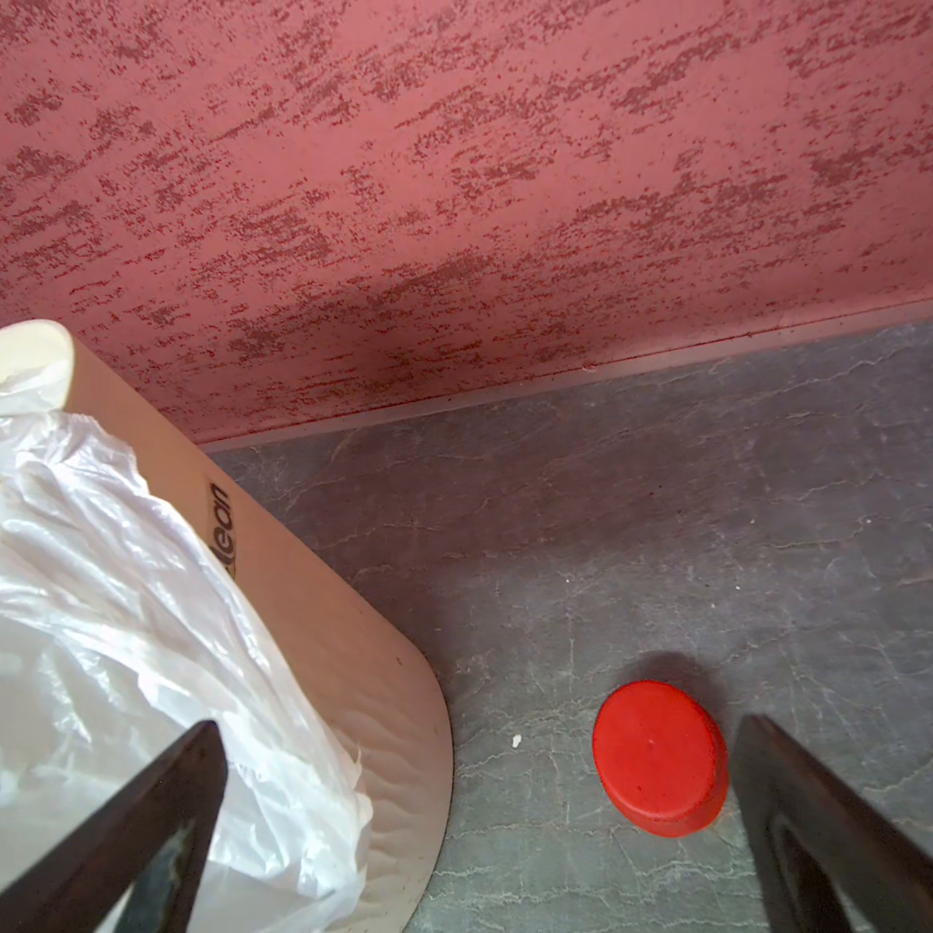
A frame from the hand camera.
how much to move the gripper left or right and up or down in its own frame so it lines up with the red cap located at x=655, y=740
9.6 cm to the right, then 16.4 cm down
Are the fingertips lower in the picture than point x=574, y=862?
no
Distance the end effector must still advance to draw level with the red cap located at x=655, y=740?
12.5 cm
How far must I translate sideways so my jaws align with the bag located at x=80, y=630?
8.6 cm to the left
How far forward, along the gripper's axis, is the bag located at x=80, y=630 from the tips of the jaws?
2.2 cm
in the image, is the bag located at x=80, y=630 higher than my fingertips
yes
